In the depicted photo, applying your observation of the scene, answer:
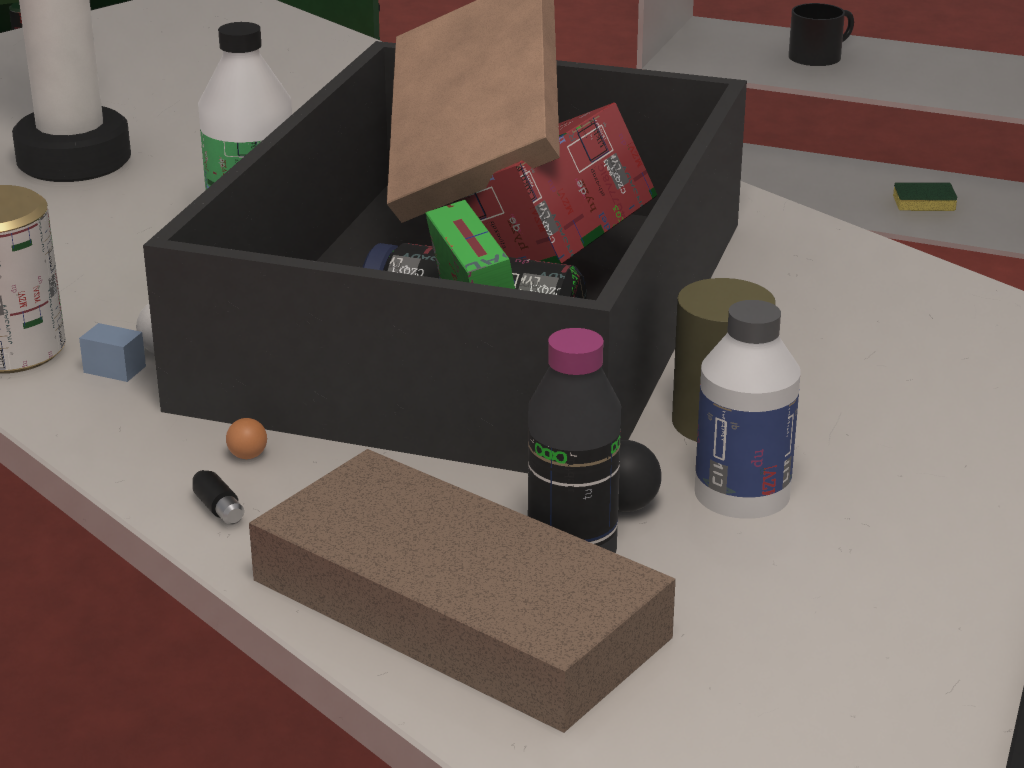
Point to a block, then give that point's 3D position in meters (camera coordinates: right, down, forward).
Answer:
(112, 352), at (-0.267, -0.021, 1.260)

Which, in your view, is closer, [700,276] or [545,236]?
[545,236]

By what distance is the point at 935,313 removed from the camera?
1.35m

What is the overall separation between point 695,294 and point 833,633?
10.06 inches

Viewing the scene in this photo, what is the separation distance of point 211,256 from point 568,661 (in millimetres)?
377

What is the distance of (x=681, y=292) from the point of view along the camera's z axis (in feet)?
3.89

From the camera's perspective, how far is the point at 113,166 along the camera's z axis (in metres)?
1.57

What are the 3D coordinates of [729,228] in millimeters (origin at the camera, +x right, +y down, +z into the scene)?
(167, -119, 1450)

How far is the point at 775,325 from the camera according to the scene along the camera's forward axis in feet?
3.54

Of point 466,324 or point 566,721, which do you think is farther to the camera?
point 466,324

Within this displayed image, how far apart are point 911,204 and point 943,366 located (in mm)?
1766

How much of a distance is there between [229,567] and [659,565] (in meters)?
0.25

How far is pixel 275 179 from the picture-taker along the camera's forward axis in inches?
52.24

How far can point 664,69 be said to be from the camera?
2953 mm

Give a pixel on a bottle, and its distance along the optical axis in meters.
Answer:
[575, 441], 1.031 meters

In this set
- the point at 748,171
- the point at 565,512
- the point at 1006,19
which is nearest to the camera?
the point at 565,512

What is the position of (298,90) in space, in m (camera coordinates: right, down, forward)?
(-0.198, -0.272, 1.747)

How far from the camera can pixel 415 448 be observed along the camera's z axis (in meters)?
1.18

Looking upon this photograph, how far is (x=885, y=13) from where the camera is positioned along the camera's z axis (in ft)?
12.74
